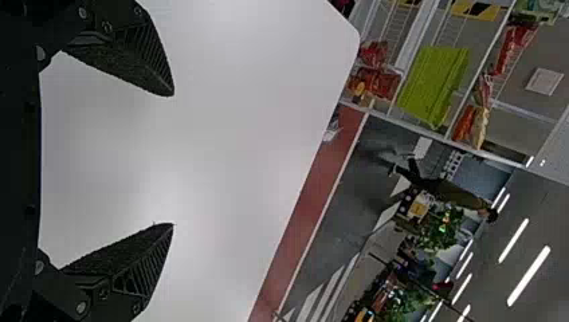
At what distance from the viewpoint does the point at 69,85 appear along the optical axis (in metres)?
0.21

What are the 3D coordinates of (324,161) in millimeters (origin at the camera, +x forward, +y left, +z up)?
(3143, -424, -21)

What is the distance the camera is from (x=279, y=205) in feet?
1.87

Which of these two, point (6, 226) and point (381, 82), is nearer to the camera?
point (6, 226)

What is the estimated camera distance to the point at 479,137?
3.944 feet

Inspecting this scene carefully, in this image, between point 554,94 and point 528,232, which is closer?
point 554,94

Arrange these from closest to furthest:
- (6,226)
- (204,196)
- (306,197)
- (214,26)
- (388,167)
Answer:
1. (6,226)
2. (214,26)
3. (204,196)
4. (306,197)
5. (388,167)

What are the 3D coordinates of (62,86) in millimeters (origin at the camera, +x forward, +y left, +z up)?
(211, 163, 54)

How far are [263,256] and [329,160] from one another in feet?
8.46

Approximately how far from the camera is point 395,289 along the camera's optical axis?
9.38 metres

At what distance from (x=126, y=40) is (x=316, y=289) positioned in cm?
510.7

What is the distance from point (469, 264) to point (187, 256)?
417.46 inches

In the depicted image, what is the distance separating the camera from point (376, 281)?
9.57 m

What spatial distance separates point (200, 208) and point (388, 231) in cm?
832.6

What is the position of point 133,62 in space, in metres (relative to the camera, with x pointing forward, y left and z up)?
(0.152, 0.080, 0.051)

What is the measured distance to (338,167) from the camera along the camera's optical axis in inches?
123.19

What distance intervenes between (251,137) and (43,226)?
24.4 centimetres

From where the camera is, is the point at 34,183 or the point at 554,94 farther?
the point at 554,94

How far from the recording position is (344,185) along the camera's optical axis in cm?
364.2

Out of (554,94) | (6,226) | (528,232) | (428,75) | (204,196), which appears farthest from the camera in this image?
(528,232)

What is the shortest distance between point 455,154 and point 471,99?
10.91 meters

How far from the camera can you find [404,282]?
368.28 inches

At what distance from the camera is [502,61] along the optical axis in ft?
3.86
